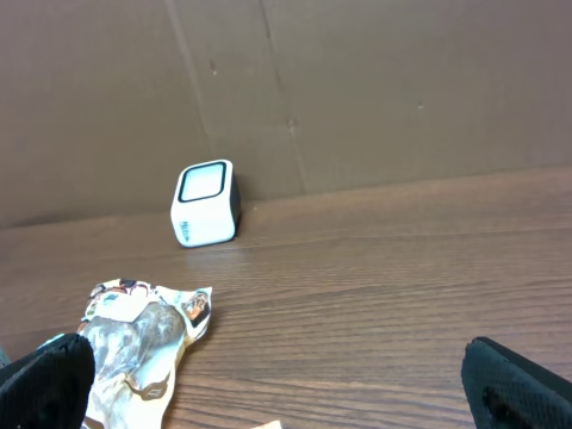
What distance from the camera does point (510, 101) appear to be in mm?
519

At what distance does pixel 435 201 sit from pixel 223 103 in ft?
1.159

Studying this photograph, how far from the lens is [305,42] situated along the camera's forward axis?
543mm

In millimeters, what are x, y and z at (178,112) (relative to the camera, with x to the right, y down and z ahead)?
(-180, -170, 640)

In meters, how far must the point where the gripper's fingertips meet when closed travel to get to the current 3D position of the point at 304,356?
0.258

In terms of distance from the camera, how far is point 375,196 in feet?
1.925

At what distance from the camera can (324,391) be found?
0.301m

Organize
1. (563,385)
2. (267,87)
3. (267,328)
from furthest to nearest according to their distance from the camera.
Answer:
(267,87) → (267,328) → (563,385)

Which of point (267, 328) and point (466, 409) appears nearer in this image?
point (466, 409)

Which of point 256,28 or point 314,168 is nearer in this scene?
point 256,28

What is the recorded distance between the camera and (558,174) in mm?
519

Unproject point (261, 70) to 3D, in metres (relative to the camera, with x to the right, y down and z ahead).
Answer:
(-0.037, -0.215, 0.576)

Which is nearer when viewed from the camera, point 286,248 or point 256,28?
point 286,248

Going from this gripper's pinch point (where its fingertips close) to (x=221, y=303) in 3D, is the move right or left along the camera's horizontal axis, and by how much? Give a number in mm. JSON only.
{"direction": "left", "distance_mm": 71}

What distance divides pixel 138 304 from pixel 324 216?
0.285 meters

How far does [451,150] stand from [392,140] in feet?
0.277

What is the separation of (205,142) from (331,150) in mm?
214

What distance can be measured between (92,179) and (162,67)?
0.286 metres

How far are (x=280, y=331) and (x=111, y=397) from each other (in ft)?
0.502

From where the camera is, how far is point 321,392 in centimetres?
30.1

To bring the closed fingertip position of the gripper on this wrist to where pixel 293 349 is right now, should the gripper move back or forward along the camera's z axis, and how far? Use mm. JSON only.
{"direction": "forward", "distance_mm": 251}

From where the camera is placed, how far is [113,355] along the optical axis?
343 millimetres

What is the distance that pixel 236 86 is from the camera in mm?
595

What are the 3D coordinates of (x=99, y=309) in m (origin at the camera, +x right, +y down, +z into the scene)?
(-0.187, 0.095, 0.382)

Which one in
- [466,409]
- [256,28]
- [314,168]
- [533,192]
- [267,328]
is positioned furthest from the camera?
[314,168]

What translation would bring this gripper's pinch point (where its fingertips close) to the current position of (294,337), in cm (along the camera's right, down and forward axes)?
(1.0, 8.0, 26.4)

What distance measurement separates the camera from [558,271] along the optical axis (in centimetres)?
36.0
